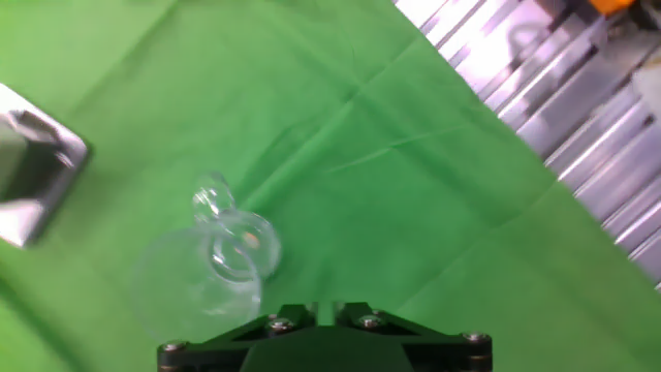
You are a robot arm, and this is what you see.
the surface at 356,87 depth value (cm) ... 43
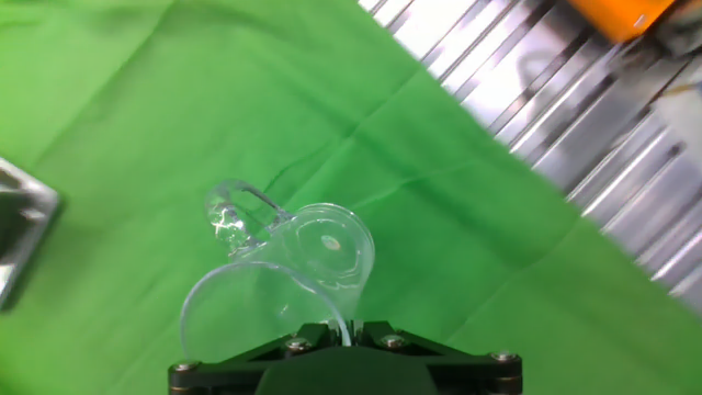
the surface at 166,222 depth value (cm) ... 43
